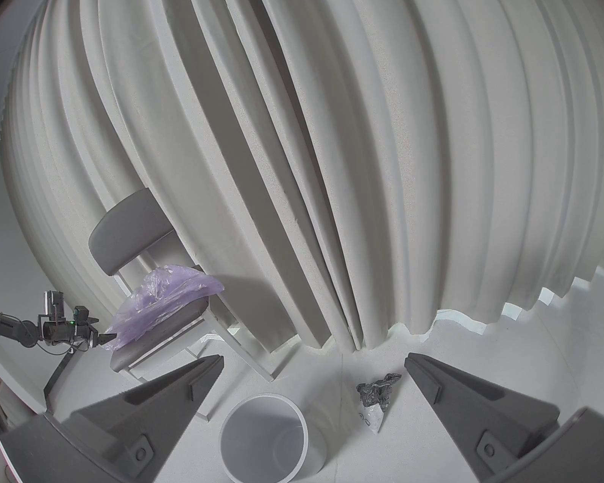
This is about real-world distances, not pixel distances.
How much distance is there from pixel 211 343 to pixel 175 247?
560mm

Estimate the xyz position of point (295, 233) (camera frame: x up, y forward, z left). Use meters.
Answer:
(0.017, 0.416, 0.013)

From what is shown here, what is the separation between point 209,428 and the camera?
50.6 cm

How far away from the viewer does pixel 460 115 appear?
0.30 metres

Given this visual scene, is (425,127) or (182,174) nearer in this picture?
(425,127)

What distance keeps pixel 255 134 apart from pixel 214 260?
373 mm

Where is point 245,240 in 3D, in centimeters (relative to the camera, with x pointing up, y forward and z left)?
(0.3, 58.3, 17.1)

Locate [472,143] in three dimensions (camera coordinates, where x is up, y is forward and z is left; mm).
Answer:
(222, 313, -359)

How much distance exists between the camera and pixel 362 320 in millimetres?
527

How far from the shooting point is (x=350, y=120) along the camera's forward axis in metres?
0.37

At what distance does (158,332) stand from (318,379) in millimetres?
536

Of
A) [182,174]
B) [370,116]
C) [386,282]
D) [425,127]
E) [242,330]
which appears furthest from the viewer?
[242,330]

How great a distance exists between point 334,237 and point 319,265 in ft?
0.24

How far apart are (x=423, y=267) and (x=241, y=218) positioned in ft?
1.62

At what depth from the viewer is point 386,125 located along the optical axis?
35.2 cm

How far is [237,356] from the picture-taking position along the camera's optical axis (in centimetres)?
80.2

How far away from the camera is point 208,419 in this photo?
0.54 metres

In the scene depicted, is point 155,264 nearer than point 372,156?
No

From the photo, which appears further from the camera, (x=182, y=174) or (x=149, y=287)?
(x=149, y=287)

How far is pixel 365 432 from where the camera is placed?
0.39 metres

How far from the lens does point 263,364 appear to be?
2.381 feet

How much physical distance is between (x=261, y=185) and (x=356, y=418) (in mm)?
700

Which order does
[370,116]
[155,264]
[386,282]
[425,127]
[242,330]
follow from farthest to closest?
1. [242,330]
2. [155,264]
3. [386,282]
4. [370,116]
5. [425,127]
